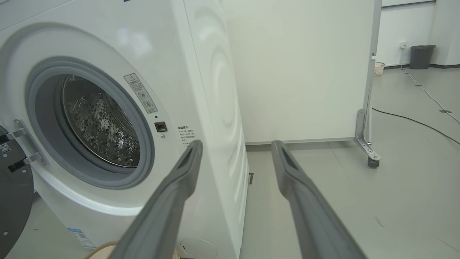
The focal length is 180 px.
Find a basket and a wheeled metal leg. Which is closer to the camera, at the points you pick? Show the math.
Basket: at (379, 72), depth ≈ 235.5 cm
Wheeled metal leg: at (374, 158), depth ≈ 79.1 cm
Depths: 79.1 < 235.5
Closer: wheeled metal leg
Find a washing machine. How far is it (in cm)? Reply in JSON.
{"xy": [119, 89], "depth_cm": 34.3}
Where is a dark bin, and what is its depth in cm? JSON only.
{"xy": [421, 51], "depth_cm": 228.2}
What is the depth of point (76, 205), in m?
0.515
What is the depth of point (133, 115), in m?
0.358
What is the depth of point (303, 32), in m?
0.762
